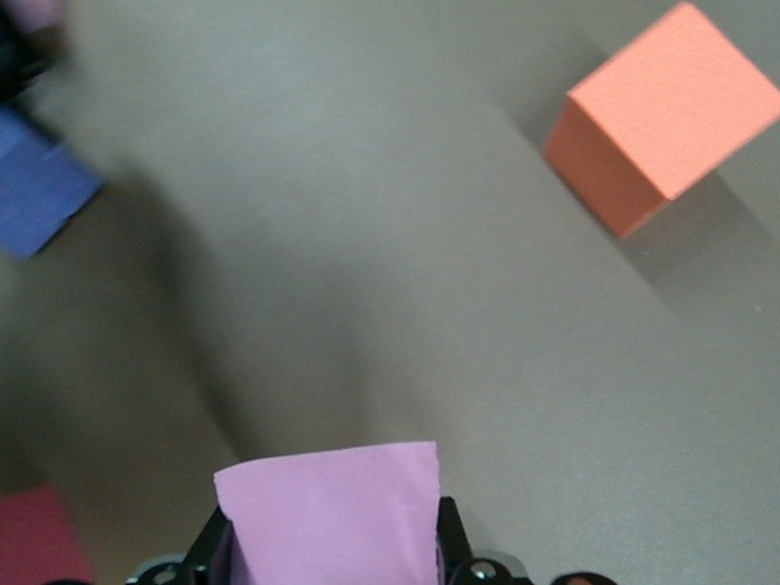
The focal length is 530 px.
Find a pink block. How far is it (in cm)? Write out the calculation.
Location: (658, 116)
Endpoints: (612, 58), (704, 174)
Size in the image = sqrt((704 - 612)**2 + (174 - 58)**2) = 148 px
Actual size ~ 6.0 cm
Depth = focal length * actual size / size in the image = 530 * 6.0 / 148 = 21.5 cm
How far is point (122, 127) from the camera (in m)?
0.310
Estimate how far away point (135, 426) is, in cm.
29.0
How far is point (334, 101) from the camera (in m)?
0.294
